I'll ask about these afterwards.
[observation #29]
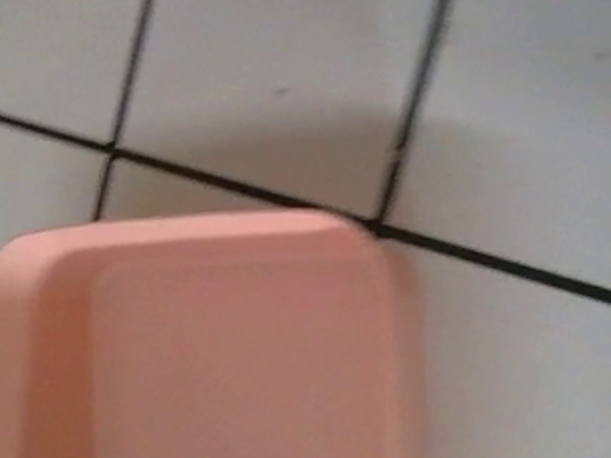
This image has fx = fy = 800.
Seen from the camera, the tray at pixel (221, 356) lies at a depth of 25 cm.
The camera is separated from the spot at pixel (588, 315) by 20 cm.
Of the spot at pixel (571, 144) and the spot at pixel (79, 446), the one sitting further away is the spot at pixel (79, 446).
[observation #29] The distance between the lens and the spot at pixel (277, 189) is 24 cm.
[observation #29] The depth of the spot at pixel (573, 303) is 21 cm.
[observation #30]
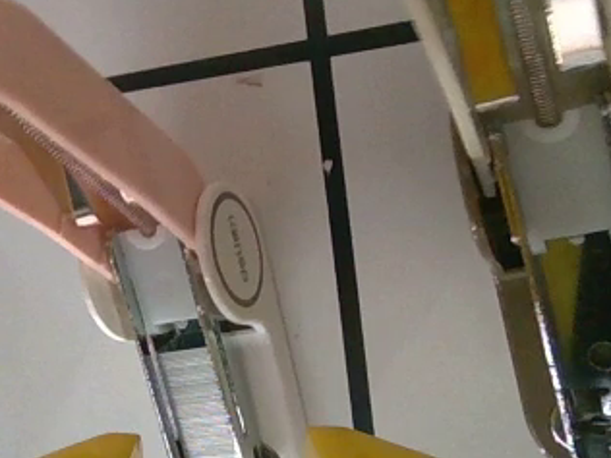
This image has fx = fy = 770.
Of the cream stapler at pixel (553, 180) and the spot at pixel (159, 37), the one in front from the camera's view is the cream stapler at pixel (553, 180).
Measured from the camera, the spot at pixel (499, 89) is 10 cm away.
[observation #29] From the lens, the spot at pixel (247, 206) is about 25 cm away.
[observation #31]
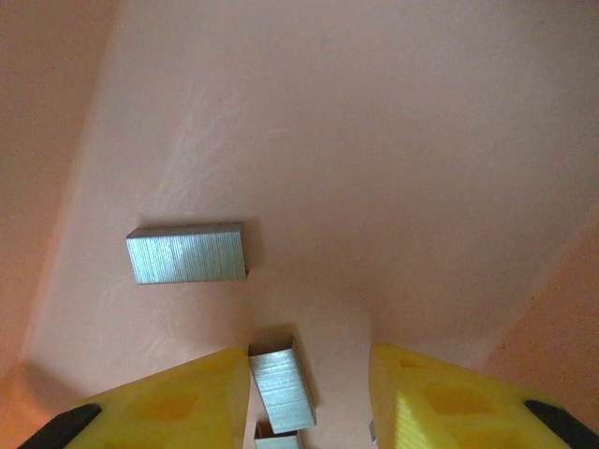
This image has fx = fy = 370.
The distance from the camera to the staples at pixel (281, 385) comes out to 10 cm.
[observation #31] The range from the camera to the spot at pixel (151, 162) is 8 cm.
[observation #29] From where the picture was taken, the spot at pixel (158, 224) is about 21 cm away.
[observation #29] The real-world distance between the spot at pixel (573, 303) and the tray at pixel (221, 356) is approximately 11 cm.
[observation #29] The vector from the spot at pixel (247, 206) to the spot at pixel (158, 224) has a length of 4 cm.
